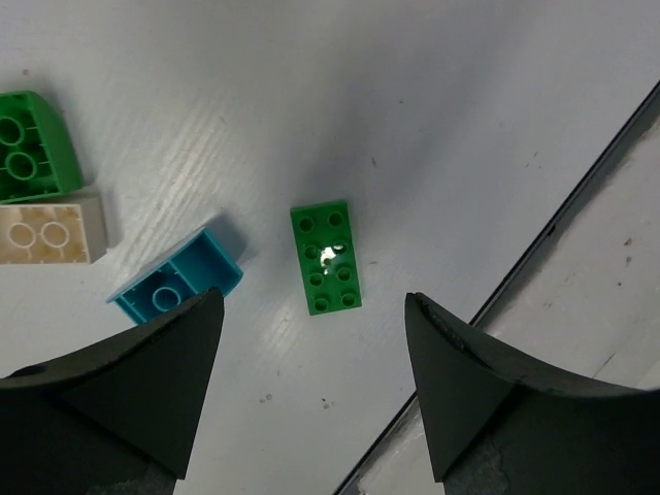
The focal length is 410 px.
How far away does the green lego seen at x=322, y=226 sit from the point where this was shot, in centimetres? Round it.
It's 22 cm away.
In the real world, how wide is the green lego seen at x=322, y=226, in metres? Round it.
0.03 m wide.
